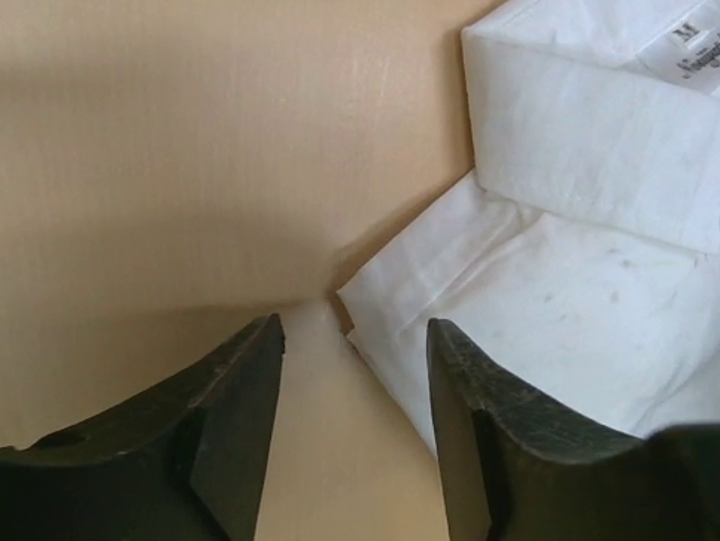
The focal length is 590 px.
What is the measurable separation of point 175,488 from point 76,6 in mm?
108

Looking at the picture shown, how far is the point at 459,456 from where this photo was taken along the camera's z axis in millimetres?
101

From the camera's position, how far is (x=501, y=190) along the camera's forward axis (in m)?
0.170

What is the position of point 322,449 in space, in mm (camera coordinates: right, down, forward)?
(-11, 56, 182)

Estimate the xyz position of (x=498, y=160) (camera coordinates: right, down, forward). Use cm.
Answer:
(4.0, -3.2, 16.8)

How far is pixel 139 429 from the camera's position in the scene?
80 millimetres

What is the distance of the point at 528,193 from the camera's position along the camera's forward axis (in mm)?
169

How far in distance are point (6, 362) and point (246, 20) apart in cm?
10.0

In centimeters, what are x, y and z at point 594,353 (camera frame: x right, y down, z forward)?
(7.8, 2.8, 19.2)

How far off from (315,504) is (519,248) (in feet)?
0.336

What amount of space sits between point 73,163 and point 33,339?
0.043 m

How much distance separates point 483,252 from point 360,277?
0.125 feet

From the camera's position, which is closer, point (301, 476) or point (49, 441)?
point (49, 441)

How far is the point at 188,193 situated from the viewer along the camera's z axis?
0.147 m

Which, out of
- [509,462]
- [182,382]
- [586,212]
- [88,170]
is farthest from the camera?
[586,212]

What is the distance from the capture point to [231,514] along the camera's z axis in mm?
104

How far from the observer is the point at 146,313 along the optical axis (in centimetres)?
14.9

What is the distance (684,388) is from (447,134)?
0.453 ft

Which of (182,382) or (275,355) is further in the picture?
(275,355)

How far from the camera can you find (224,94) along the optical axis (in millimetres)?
145

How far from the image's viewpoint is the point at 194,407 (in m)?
0.089

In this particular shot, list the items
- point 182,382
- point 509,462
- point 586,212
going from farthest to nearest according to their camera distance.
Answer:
point 586,212, point 182,382, point 509,462

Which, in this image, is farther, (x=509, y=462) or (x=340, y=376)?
(x=340, y=376)
